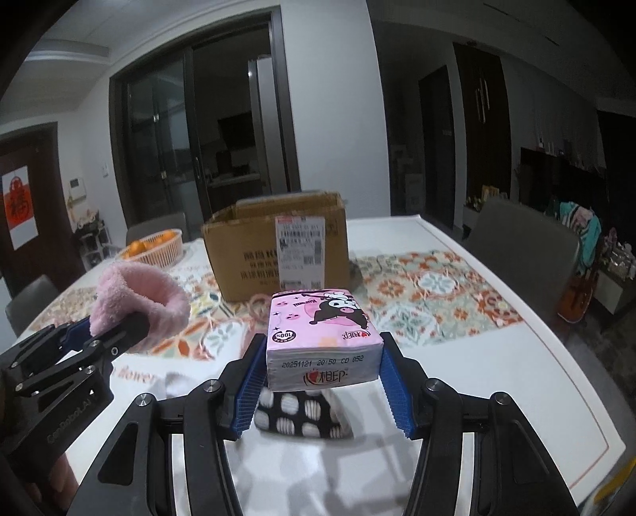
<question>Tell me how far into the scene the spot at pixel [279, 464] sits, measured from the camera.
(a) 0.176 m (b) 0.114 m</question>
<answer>(a) 0.176 m</answer>
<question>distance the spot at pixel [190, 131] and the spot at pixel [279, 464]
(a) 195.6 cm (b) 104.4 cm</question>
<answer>(a) 195.6 cm</answer>
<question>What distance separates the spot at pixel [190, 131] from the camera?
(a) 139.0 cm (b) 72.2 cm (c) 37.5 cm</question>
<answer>(a) 139.0 cm</answer>
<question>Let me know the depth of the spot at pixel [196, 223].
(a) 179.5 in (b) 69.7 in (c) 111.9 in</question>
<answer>(b) 69.7 in</answer>
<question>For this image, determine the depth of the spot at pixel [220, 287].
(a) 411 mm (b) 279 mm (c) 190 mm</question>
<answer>(a) 411 mm</answer>
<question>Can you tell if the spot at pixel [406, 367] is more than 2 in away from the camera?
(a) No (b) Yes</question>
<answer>(b) Yes</answer>
